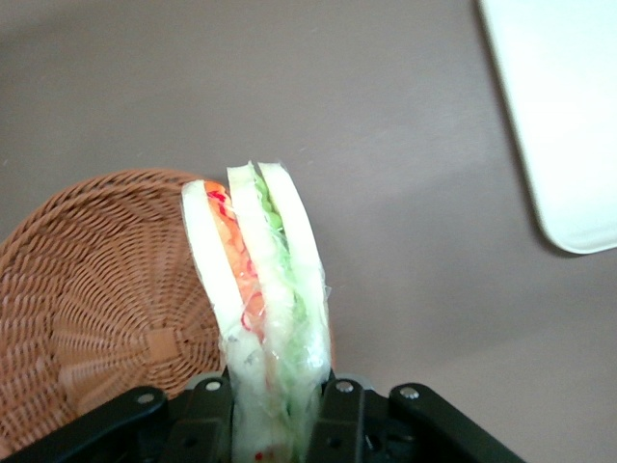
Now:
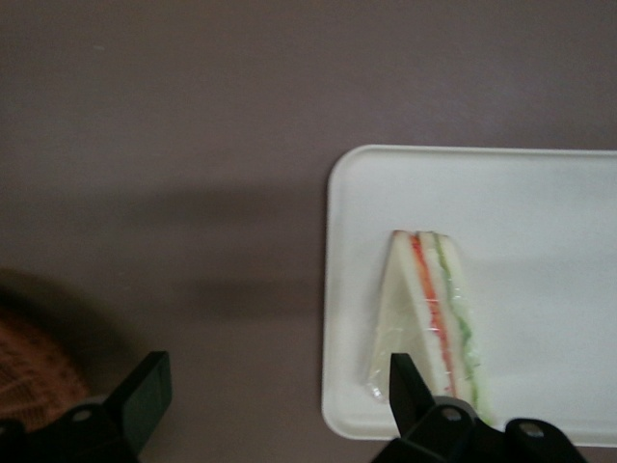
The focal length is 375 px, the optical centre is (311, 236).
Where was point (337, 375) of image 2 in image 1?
[545, 191]
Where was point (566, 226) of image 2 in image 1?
out of view
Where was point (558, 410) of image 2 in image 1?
out of view
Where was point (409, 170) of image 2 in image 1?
out of view
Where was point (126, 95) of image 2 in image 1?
out of view
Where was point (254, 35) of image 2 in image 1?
out of view
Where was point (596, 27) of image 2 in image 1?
out of view
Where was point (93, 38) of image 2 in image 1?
out of view
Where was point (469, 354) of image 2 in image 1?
out of view
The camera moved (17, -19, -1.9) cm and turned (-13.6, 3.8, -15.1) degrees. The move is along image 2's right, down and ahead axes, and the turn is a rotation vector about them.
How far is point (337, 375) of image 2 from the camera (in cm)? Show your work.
Same point in image 1: (545, 191)
Lens distortion: small
Corrected for the turn = (545, 191) rotated by (13.6, -3.8, 15.1) degrees = (535, 162)
Shift in y = 162 − 375 = -213 px
Pixels from centre = 162 − 236 = -74 px
Depth = (focal length × move down − pixels from centre × move ahead) / shift = (375 × (-19) − (-74) × (-1.9)) / (-213) = (-7125 − 140.6) / (-213) = -7265.6 / (-213) = 34.1 cm
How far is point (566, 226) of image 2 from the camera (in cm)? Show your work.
Same point in image 1: out of view, so can't triangulate
Depth ≈ 30.9 cm
